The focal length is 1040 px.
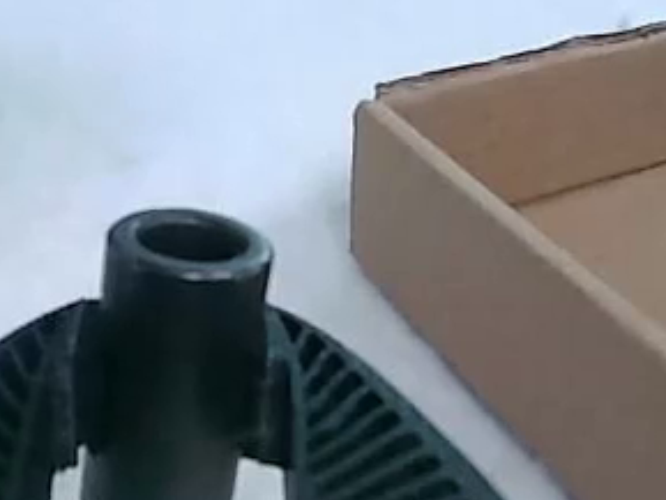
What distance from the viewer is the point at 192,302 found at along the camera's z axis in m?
0.112

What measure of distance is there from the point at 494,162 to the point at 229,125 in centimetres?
8.4

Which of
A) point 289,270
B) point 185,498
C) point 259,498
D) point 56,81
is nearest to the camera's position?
point 185,498

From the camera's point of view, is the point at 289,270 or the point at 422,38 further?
the point at 422,38

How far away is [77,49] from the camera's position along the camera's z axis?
33.1cm

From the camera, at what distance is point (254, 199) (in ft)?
0.876

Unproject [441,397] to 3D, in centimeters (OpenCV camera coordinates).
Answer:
(2.1, 2.9, 21.5)

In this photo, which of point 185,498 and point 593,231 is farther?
point 593,231

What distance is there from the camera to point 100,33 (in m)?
0.341

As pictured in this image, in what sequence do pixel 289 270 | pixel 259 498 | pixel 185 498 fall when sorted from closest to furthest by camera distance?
1. pixel 185 498
2. pixel 259 498
3. pixel 289 270

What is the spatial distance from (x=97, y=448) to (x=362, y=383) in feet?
0.112

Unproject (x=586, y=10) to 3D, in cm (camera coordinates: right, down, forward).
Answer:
(9.0, -8.6, 38.0)

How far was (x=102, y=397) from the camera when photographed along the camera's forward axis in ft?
0.395

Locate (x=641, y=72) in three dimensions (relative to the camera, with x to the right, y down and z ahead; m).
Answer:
(0.074, -0.043, 0.260)

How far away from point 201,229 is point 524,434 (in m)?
0.102

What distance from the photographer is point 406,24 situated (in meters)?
0.364

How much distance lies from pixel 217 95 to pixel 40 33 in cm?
7.3

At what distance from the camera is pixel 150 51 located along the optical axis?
1.094 feet

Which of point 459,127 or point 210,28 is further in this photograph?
point 210,28

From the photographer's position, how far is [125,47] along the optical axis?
334mm

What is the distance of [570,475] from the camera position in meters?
0.195

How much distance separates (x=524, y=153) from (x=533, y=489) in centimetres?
8.8

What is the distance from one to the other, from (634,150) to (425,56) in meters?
0.091
